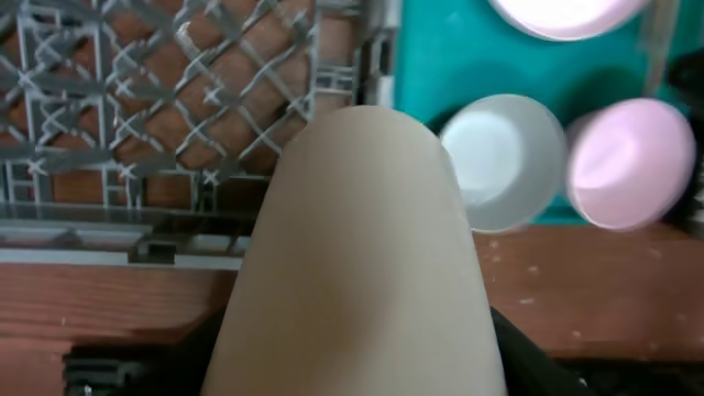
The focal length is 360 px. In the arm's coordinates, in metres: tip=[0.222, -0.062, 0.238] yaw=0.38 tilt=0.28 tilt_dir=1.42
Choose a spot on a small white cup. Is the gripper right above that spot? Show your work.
Small white cup: at (358, 253)
Where the gripper would land: (315, 179)
Offset right in the picture ~ 0.000 m
Offset up in the picture ~ 0.026 m (as if seen from straight overhead; perspective puts the point's pixel below the landing spot)
Picture right, in the arm's axes = (cos(yaw), sin(yaw)) = (cos(0.38), sin(0.38)) = (0.929, 0.371)
Picture up, in the arm's axes = (-sin(yaw), cos(yaw)) = (-0.371, 0.929)
Move = offset right * picture right + offset up * picture up = 0.000 * (0.929, 0.371) + 0.026 * (-0.371, 0.929) = (-0.010, 0.024) m
Goal = tip + move = (0.222, -0.062) + (-0.010, 0.024) = (0.212, -0.038) m
Distance to move = sqrt((-0.010)**2 + 0.024**2) = 0.026 m
Lined up (within 0.02 m)? 0.026 >= 0.02, so no
